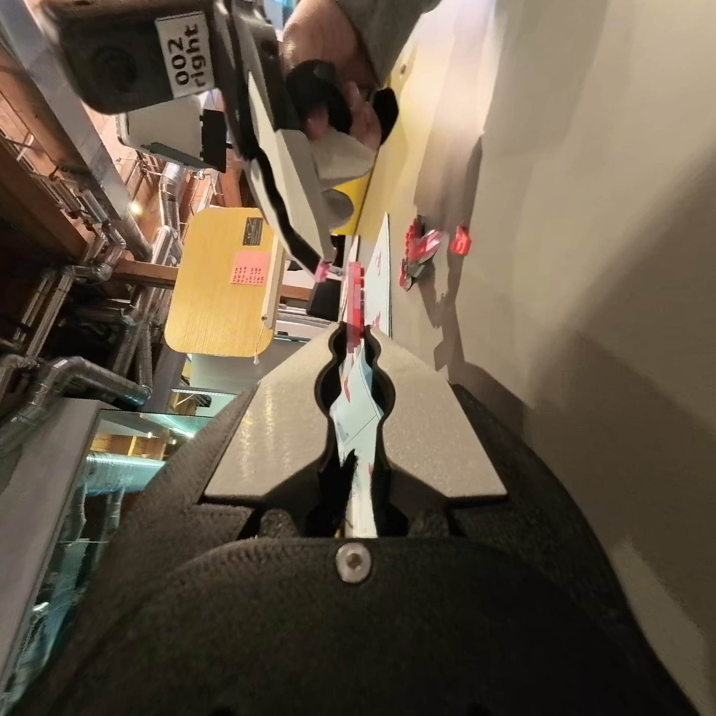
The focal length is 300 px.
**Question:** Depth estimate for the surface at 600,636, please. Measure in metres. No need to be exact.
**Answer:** approximately 0.04 metres

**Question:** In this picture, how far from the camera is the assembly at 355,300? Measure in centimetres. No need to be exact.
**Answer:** approximately 15 centimetres

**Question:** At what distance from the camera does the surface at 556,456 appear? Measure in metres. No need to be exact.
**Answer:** approximately 0.09 metres

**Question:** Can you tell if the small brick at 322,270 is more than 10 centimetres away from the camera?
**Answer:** yes

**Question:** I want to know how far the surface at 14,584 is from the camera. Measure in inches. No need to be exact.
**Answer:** approximately 81 inches

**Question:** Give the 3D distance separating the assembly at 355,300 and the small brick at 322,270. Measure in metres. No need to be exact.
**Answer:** approximately 0.03 metres

